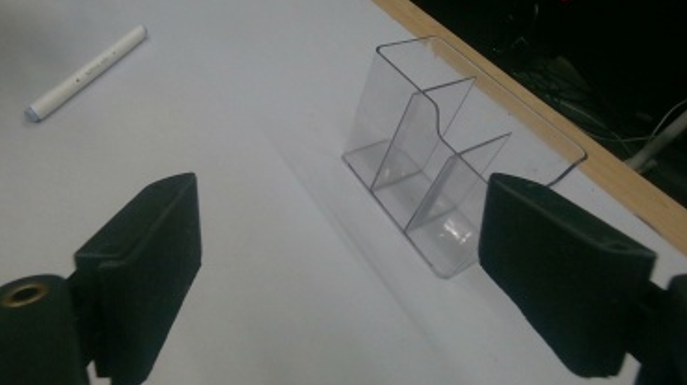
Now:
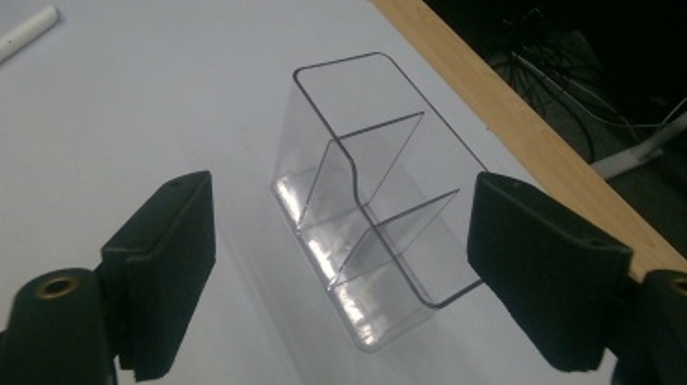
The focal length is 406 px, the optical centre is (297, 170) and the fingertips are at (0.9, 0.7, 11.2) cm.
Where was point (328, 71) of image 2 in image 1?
[401, 48]
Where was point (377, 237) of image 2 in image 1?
[459, 160]
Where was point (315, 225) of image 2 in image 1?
[386, 186]
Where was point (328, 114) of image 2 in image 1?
[410, 75]
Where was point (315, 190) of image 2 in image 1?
[389, 155]
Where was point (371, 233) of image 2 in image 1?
[453, 160]
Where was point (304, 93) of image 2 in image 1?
[388, 62]
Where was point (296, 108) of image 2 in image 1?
[378, 77]
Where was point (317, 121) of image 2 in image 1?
[402, 81]
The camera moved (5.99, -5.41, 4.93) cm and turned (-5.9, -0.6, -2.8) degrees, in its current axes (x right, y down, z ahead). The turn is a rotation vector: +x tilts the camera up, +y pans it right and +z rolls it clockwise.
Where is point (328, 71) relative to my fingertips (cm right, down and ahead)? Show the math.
Match in image 1: (401, 48)
Lens distortion: small
With the camera's turn undone = (401, 48) rotated by (5.9, 0.6, 2.8) degrees = (417, 6)
Parallax in x = 417 − 328 = 89 px
Pixels from centre = 417 − 297 = 120 px
Depth = (focal length × move right − pixels from centre × move ahead) ÷ parallax = (406 × 5.99 − 120 × 4.93) ÷ 89 = (2431.94 − 591.6) ÷ 89 = 1840.34 ÷ 89 = 20.7 cm
Right of the camera = (x − centre x) × depth ÷ focal length = (328 − 297) × 20.7 ÷ 406 = 1.6 cm
Down from the camera = (y − centre y) × depth ÷ focal length = (71 − 170) × 20.7 ÷ 406 = -5.0 cm
From the fingertips = (right, down, depth) − fingertips = (1.6, -5.0, 20.7) − (0.9, 0.7, 11.2) = (0.7, -5.7, 9.5) cm
Would the fingertips close on that exact spot? no
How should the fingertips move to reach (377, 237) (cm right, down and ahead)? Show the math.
Match in image 1: (459, 160)
Lens distortion: small
With the camera's turn undone = (459, 160) rotated by (5.9, 0.6, 2.8) degrees = (466, 126)
Parallax in y = 126 − 237 = -111 px
Pixels from centre = 126 − 170 = -44 px
Depth = (focal length × move down − pixels from centre × move ahead) ÷ parallax = (406 × (-5.41) − (-44) × 4.93) ÷ (-111) = (-2196.46 − (-216.92)) ÷ (-111) = -1979.54 ÷ (-111) = 17.8 cm
Right of the camera = (x − centre x) × depth ÷ focal length = (377 − 297) × 17.8 ÷ 406 = 3.5 cm
Down from the camera = (y − centre y) × depth ÷ focal length = (237 − 170) × 17.8 ÷ 406 = 2.9 cm
From the fingertips = (right, down, depth) − fingertips = (3.5, 2.9, 17.8) − (0.9, 0.7, 11.2) = (2.6, 2.2, 6.6) cm
Would the fingertips close on that exact spot? no
